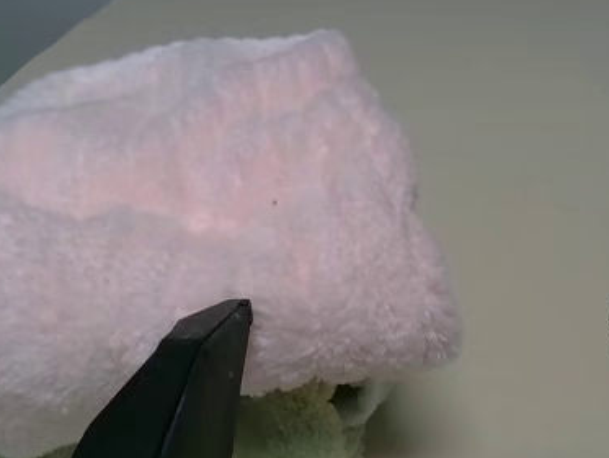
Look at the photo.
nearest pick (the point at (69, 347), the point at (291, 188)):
point at (69, 347)
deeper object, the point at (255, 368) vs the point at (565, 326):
point at (565, 326)
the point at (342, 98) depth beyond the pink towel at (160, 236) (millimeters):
44
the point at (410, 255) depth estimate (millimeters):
145
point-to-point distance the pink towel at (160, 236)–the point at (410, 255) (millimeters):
58
